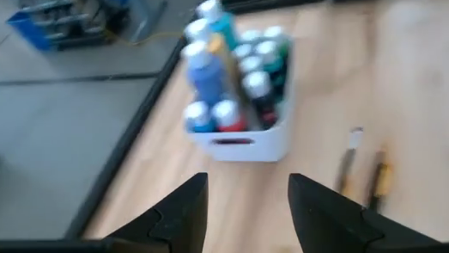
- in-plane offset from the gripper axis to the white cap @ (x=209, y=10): 0.032 meters to the left; 0.091 meters up
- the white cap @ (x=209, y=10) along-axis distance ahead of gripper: 0.323 meters
